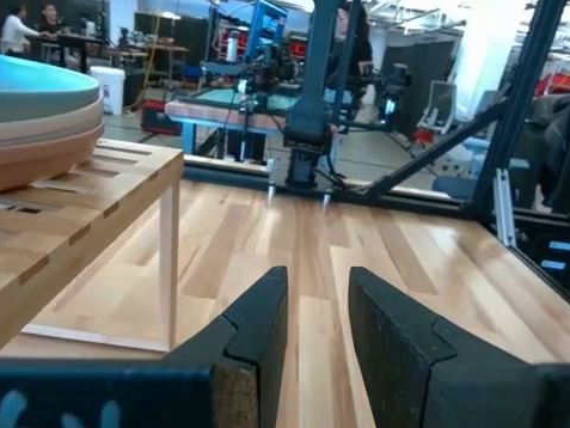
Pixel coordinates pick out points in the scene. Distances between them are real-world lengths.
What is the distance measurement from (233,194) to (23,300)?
60.5 centimetres

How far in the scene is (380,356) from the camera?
8.1 cm

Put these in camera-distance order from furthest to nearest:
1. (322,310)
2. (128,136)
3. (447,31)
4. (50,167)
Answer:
1. (447,31)
2. (128,136)
3. (322,310)
4. (50,167)

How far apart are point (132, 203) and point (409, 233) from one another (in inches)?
21.71

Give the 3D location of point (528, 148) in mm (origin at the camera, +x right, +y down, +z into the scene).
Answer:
(1265, -337, 1984)

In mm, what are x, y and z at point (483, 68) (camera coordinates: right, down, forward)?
(2374, -1736, 4590)

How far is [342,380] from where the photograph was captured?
1.065 ft

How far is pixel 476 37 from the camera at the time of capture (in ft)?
14.931

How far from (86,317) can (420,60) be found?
528.7 centimetres

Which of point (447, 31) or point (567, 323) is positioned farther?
point (447, 31)

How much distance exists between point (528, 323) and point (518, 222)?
0.389 metres

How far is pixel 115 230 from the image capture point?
17.4 cm

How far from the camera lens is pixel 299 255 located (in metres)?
0.526

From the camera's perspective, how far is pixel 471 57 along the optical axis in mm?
4615

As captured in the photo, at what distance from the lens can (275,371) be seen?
75 millimetres

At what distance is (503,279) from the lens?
546 millimetres

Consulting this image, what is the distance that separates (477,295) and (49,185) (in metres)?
0.487

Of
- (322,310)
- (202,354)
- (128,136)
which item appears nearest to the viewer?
(202,354)

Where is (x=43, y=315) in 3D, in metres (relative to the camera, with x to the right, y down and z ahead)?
(-0.217, 0.091, 0.346)

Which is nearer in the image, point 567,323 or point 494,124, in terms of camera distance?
point 567,323

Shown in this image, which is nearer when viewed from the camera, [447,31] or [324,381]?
[324,381]

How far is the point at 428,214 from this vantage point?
0.770 m

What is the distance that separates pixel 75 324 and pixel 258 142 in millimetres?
1712
